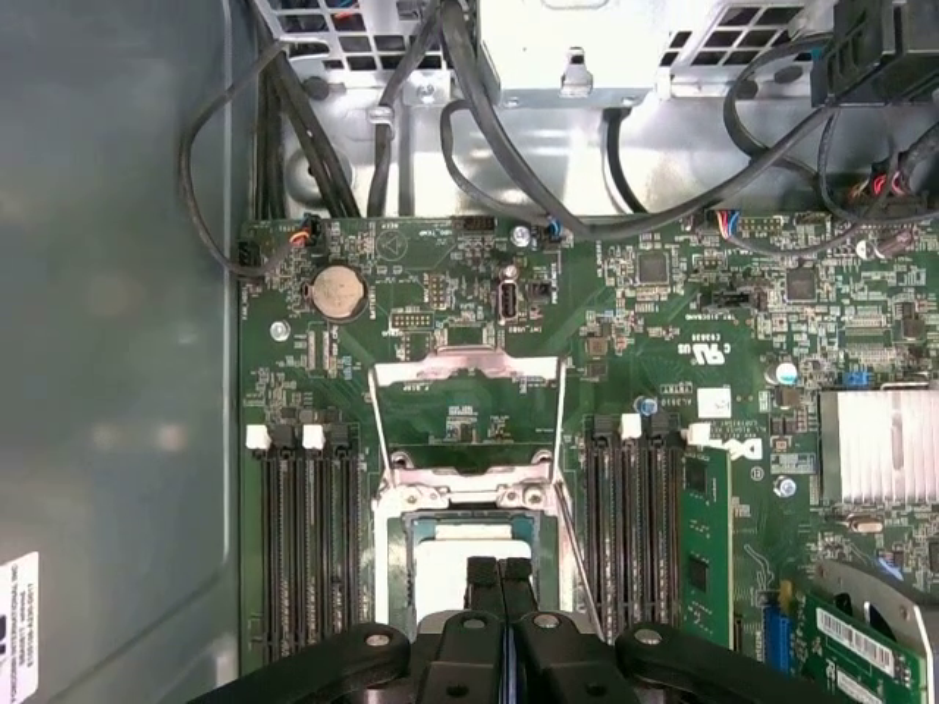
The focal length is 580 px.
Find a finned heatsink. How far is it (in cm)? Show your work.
Position in the image: (879, 448)
Edges: (881, 390), (881, 502)
Size in the image = 502 - 390 = 112 px
Physical size ~ 4.1 cm
Distance from the camera = focal length * physical size / size in the image = 580 * 4.1 / 112 = 21.2 cm
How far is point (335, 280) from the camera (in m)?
0.222
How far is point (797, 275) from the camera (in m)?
0.226
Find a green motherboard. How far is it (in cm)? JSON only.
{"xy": [660, 314], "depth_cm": 22.7}
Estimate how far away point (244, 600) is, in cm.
22.1
